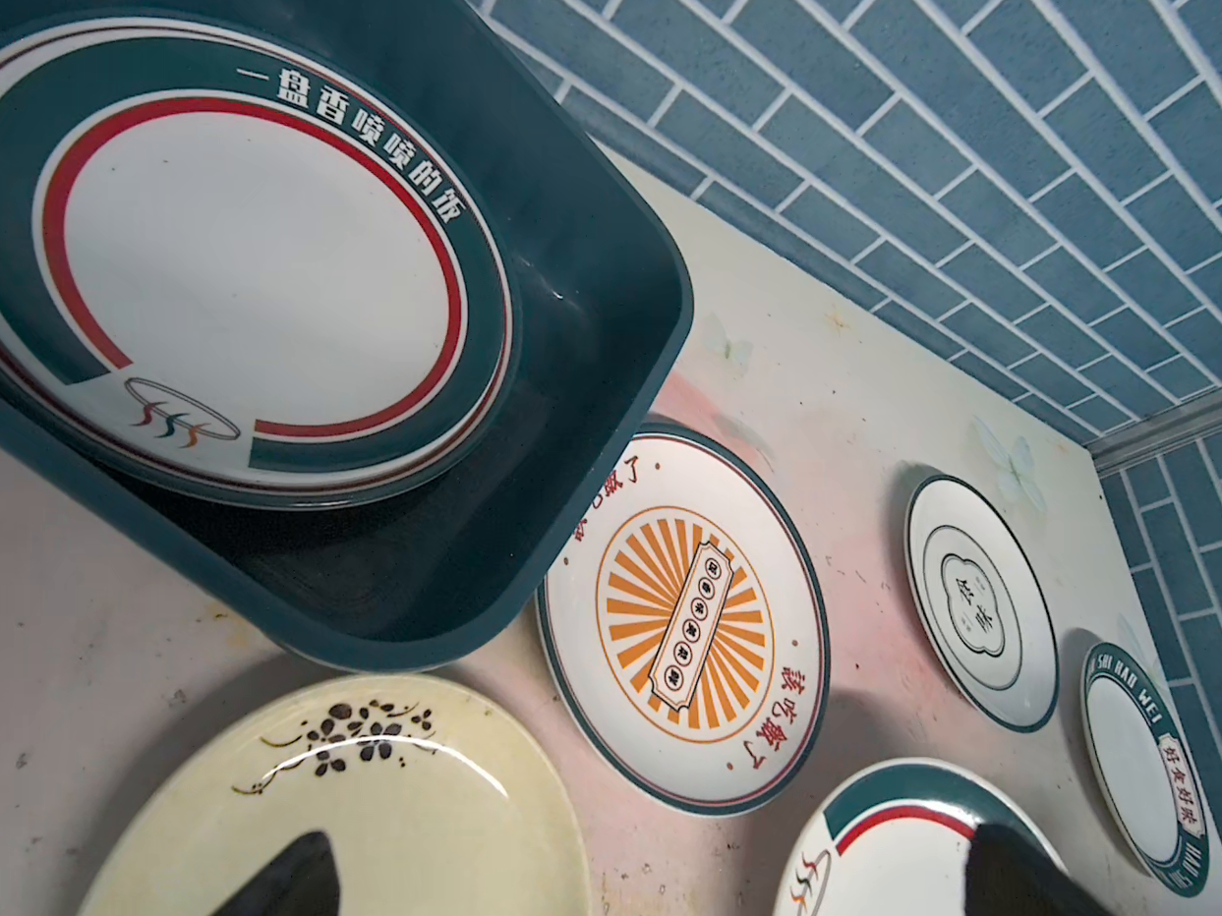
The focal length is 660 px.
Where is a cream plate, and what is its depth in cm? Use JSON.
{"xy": [395, 766], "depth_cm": 23.5}
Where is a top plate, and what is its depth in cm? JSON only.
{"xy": [211, 254], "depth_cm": 25.5}
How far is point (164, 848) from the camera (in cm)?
18.8
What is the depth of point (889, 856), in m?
0.313
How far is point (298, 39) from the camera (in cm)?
31.9
